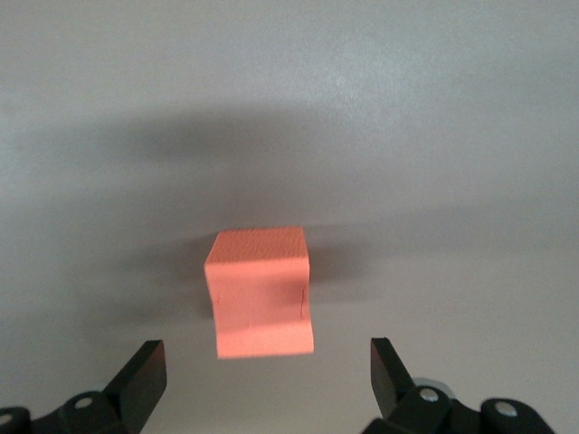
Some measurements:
The orange block at (261, 292) sits 4.7 cm from the gripper's fingertips.
